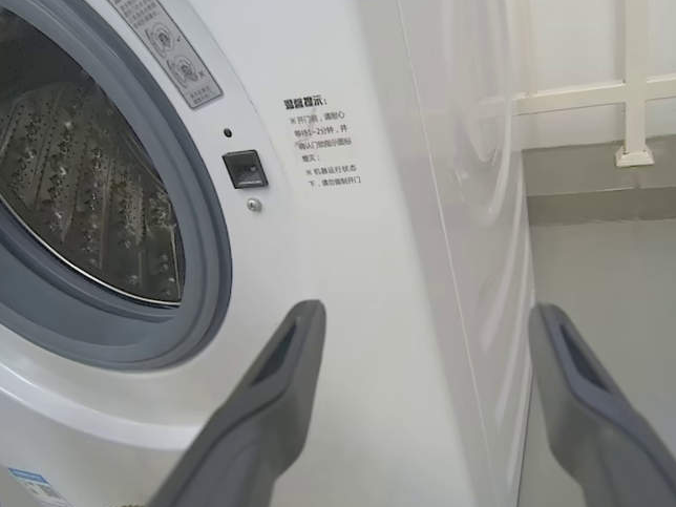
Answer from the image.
Pixel (464,120) and pixel (625,140) differ in depth, and the closer of them is pixel (464,120).
In the real scene, pixel (323,434) and pixel (464,120) are separated by 10 in, point to point.
In this image, the depth of pixel (110,80) is roughly 12 in.
As the crow flies, pixel (281,79) to pixel (625,140) is 35 in.
Comparing pixel (76,325) with pixel (670,80), the nearer to the camera is pixel (76,325).
Measured from the camera, pixel (323,434) is 15 in away.
The estimated depth of pixel (281,79) from the camera is 9 in.
